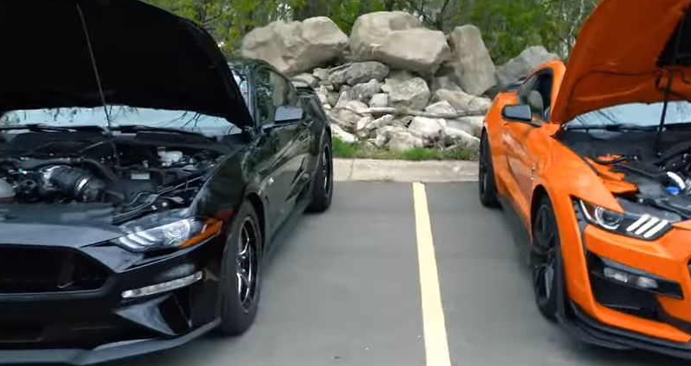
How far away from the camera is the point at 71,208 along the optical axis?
349 cm

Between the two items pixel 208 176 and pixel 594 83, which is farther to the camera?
pixel 594 83

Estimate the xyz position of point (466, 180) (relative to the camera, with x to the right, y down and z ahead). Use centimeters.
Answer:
(127, -3, 816)

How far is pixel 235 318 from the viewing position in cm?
392

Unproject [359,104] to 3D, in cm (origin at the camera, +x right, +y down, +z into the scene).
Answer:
(20, -107, 1066)

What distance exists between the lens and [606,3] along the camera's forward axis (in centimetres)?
408

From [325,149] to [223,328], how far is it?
119 inches

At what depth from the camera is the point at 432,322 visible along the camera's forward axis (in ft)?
13.8

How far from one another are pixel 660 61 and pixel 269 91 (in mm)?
2630

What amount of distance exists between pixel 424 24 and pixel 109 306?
11.0 m

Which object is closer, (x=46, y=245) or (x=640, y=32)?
(x=46, y=245)

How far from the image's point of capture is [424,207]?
690 centimetres

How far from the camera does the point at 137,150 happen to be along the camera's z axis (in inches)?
180

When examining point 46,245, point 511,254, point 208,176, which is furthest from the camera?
point 511,254

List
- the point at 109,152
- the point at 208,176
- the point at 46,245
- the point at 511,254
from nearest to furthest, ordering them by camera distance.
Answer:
the point at 46,245 < the point at 208,176 < the point at 109,152 < the point at 511,254

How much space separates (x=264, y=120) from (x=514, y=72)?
767cm

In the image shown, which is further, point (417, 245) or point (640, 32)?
point (417, 245)

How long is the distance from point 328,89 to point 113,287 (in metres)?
8.18

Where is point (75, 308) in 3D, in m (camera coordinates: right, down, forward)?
(-1.11, 0.52, 3.28)

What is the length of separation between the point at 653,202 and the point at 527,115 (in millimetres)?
1774

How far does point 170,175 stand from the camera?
13.3ft

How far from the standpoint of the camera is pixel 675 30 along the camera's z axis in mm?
4362

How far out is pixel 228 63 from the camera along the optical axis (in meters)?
4.73
